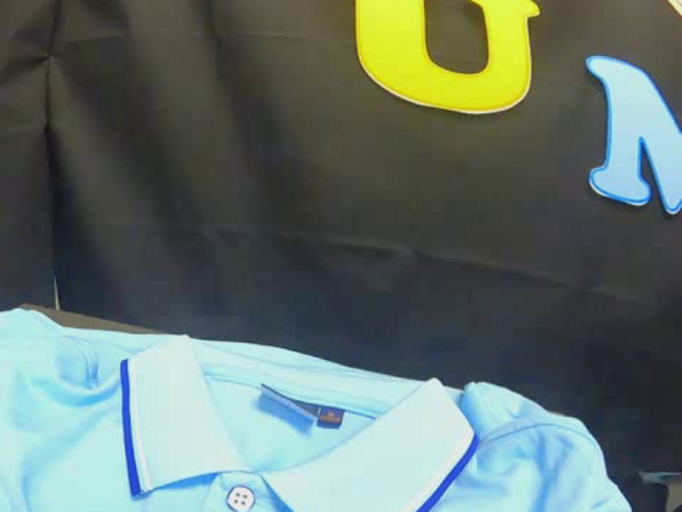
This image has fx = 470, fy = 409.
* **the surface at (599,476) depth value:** 6.5 inches.
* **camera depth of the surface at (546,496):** 6.2 inches.
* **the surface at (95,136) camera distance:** 26.3 inches.
